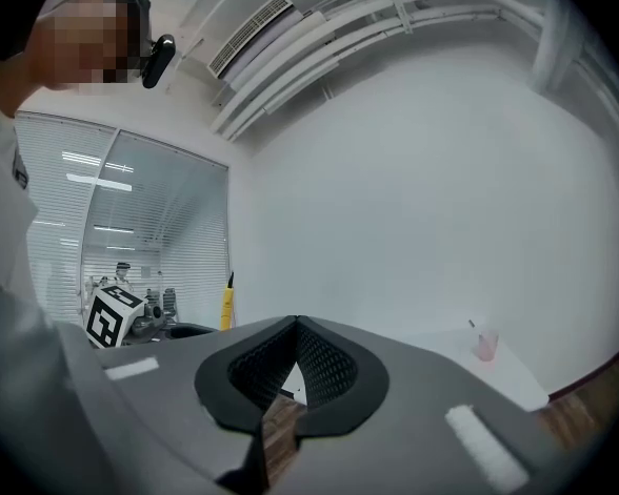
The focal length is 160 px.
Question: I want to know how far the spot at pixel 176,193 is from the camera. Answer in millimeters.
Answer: approx. 848 mm

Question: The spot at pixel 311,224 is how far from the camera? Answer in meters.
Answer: approx. 1.005 m

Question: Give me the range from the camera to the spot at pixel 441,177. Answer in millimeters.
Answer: approx. 613 mm

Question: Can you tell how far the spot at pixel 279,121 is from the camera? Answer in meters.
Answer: approx. 1.213 m

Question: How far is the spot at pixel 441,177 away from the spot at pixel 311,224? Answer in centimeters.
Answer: approx. 77.1 cm

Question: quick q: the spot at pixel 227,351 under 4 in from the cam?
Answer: yes

